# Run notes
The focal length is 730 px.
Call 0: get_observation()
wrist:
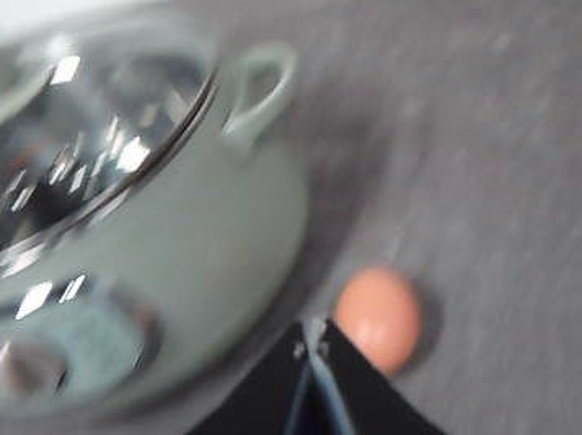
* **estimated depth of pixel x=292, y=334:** 122 millimetres.
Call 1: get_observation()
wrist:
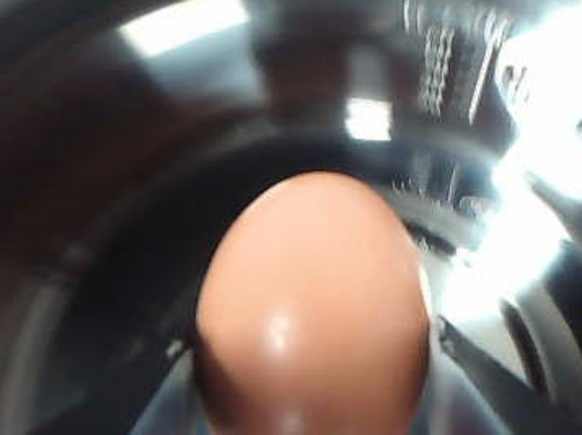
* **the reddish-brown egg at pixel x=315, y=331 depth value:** 110 millimetres.
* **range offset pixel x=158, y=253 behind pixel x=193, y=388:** 117 millimetres.
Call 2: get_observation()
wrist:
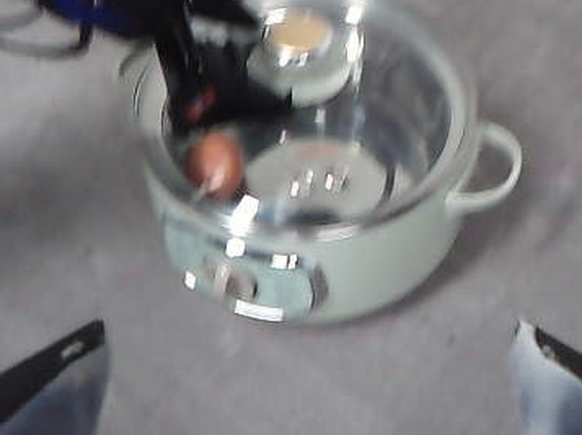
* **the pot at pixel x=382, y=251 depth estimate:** 471 millimetres.
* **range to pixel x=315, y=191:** 600 millimetres.
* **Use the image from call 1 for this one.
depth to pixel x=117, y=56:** 192 millimetres.
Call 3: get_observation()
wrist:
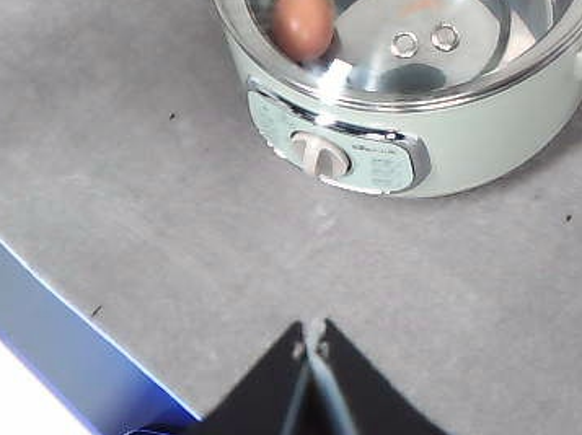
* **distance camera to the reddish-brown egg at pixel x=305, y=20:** 472 millimetres.
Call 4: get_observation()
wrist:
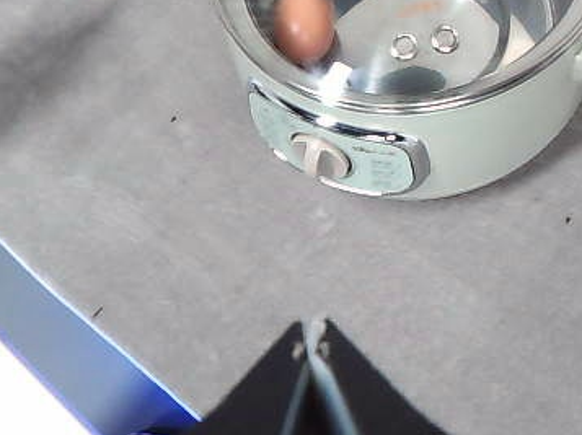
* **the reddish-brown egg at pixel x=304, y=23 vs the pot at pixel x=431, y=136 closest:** The pot.
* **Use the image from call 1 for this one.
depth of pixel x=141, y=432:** 96 millimetres.
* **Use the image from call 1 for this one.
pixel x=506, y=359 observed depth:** 240 millimetres.
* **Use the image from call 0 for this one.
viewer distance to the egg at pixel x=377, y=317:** 359 millimetres.
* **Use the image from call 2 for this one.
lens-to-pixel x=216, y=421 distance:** 522 millimetres.
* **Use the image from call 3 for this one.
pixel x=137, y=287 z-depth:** 518 millimetres.
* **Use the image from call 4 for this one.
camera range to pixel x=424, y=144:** 410 millimetres.
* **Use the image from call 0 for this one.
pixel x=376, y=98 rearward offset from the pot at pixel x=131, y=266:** 203 millimetres.
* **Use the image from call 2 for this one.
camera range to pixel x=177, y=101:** 497 millimetres.
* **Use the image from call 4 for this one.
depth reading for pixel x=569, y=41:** 386 millimetres.
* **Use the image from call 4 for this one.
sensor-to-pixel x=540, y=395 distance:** 449 millimetres.
